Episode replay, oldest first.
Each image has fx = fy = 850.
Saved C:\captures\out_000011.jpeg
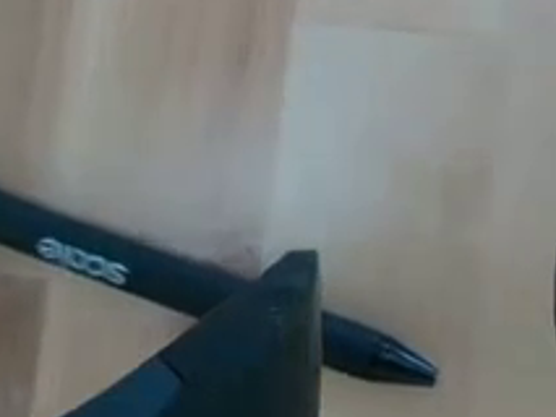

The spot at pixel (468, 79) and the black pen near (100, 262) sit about 0.081 m from each other.
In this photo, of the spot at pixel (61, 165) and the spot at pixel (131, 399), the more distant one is the spot at pixel (61, 165).
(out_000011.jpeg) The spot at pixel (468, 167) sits 0.164 m from the camera.
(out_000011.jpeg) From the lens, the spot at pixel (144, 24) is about 0.177 m away.
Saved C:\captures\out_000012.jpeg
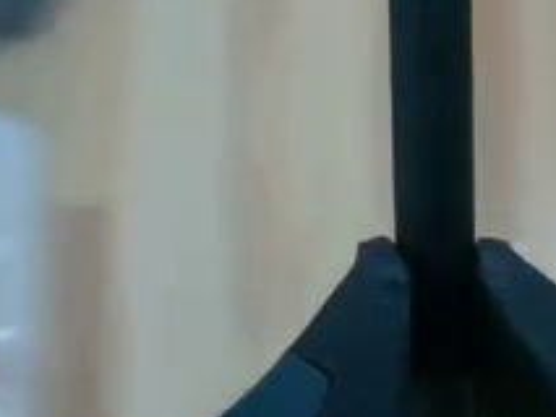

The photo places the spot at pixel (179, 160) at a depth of 0.246 m.
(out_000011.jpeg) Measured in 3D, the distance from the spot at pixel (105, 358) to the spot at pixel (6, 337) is 0.021 m.
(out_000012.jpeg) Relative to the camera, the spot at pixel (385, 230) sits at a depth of 0.202 m.
